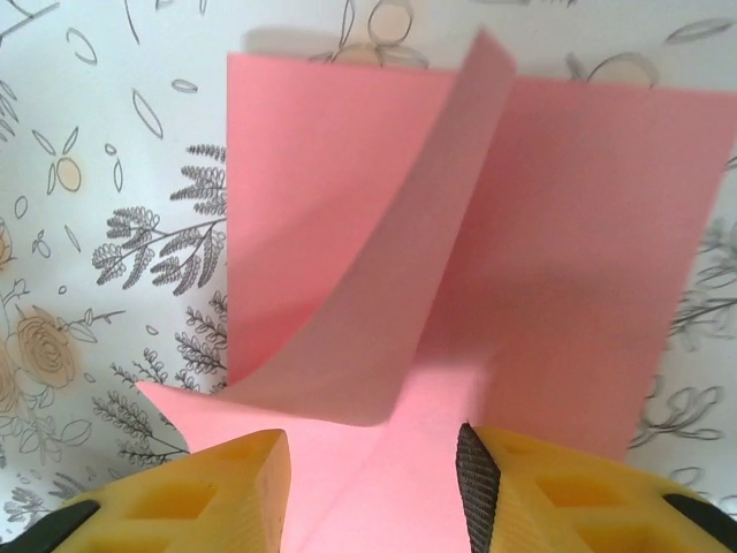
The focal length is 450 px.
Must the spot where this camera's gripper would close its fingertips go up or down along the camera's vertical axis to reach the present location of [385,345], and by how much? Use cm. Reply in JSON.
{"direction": "up", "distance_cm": 2.2}

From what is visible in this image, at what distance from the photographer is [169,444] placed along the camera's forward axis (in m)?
0.14

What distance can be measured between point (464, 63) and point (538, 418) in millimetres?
68

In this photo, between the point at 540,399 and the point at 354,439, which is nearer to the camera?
the point at 540,399

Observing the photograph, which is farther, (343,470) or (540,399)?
(343,470)

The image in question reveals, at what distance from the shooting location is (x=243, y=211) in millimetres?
106

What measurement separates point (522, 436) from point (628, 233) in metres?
0.04

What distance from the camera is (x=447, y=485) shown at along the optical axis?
0.345 feet

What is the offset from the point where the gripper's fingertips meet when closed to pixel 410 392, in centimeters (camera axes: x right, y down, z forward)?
(0.8, -0.9, 0.9)

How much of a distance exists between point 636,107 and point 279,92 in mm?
68

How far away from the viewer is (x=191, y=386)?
0.422ft

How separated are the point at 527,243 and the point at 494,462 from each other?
1.55 inches

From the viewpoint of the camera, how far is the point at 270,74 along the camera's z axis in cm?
9.5

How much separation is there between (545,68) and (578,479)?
0.223ft

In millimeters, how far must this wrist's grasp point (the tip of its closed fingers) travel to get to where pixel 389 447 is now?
16

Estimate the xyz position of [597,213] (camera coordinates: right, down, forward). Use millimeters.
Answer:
(40, -11, 79)

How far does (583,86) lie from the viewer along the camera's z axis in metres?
0.07

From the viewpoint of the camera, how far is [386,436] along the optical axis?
0.353 ft

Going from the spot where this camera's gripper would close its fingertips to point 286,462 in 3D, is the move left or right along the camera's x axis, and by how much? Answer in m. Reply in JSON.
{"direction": "left", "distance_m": 0.018}

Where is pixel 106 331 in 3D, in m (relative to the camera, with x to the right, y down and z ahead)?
(-0.081, 0.017, 0.136)

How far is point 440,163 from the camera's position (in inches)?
3.05

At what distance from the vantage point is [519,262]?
8.6cm

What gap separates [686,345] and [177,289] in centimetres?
11.6

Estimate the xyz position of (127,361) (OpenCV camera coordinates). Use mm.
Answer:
(-75, 26, 136)

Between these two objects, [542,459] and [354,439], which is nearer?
[542,459]
